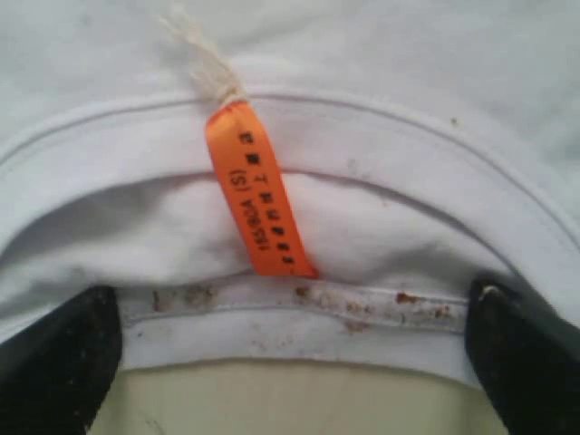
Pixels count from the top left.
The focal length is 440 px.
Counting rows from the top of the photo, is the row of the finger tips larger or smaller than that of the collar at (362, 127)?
The row number is larger for the finger tips.
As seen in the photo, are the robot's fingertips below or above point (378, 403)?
In the photo, the robot's fingertips are above point (378, 403).
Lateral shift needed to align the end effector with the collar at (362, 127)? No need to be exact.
Seen from the wrist camera, the collar at (362, 127) is offset from the fingertips by 0.02 metres right.
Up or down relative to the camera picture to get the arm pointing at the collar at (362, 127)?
For the fingers to point right at the collar at (362, 127), the wrist-cam view says move up.
